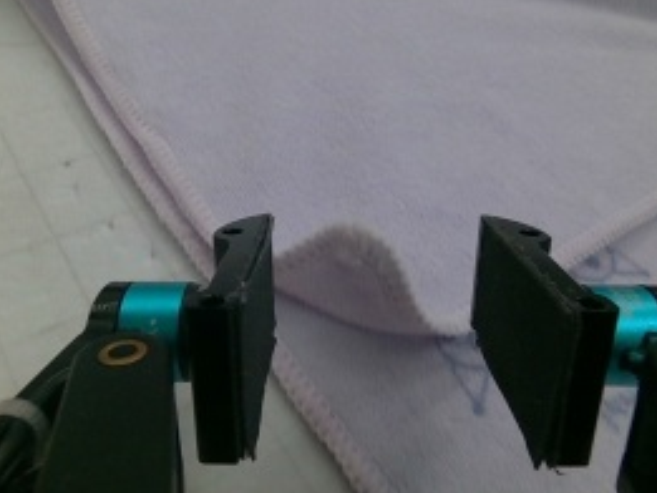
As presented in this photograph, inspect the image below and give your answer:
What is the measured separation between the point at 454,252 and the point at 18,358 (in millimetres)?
114

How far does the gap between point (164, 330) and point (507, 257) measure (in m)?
0.055

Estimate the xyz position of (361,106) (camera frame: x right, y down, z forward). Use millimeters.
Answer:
(11, -50, 193)

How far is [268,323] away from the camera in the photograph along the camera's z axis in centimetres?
8.9

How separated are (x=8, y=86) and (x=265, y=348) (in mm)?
134

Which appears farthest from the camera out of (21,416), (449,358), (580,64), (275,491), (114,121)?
(580,64)

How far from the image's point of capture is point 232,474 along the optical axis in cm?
11.1

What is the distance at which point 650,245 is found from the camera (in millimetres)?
183

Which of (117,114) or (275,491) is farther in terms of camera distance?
(117,114)

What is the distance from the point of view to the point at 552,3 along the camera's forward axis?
273 mm

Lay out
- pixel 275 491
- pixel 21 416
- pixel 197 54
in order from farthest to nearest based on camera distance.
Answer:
pixel 197 54 → pixel 275 491 → pixel 21 416

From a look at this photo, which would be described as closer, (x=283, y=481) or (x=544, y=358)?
(x=544, y=358)

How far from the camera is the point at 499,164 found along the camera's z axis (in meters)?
0.190

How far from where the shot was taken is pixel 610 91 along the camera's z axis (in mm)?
237

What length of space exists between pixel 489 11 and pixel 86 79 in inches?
7.21

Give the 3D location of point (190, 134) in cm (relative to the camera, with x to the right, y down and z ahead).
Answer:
(-4.2, -3.4, 16.6)

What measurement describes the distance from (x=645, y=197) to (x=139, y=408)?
0.647ft

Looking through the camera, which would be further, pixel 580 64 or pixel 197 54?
pixel 580 64

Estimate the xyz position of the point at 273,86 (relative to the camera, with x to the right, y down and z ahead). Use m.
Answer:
(-0.019, -0.056, 0.188)

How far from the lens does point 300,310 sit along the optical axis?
13.6 cm

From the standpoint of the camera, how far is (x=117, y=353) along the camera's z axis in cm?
6.9

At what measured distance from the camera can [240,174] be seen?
161 mm

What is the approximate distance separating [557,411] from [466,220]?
10.2 centimetres
